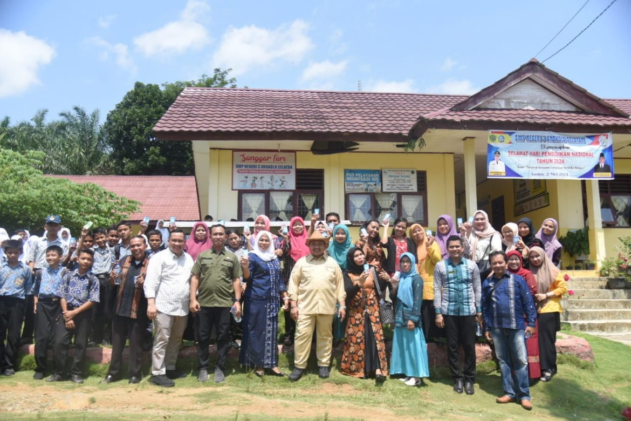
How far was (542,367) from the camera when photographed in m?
5.61

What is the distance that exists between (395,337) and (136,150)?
23.3 meters

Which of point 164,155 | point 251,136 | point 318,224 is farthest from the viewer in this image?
point 164,155

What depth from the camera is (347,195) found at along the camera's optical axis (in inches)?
408

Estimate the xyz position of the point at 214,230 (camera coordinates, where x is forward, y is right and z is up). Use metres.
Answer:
(5.52, -1.15, -0.22)

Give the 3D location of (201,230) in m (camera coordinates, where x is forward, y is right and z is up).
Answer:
(6.27, -1.47, -0.26)

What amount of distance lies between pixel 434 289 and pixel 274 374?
208cm

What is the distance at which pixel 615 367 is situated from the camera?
6.09m

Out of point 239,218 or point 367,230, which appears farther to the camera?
point 239,218

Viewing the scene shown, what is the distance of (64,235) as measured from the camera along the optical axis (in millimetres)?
7137

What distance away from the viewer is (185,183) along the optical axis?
19.5 meters

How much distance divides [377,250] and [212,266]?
201cm

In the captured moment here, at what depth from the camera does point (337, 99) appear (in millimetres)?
12398

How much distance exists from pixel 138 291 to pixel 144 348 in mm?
783

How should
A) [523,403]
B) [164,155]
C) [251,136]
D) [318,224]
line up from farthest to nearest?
[164,155] → [251,136] → [318,224] → [523,403]

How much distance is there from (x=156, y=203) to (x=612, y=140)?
46.3ft

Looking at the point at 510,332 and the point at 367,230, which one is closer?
the point at 510,332

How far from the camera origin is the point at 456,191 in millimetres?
14961

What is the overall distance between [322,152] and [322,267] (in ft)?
16.6

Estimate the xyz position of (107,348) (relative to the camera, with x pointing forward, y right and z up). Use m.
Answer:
(5.98, -2.57, -1.71)

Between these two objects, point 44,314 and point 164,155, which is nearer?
point 44,314

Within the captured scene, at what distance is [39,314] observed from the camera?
561 cm

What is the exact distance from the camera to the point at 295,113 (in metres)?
10.8
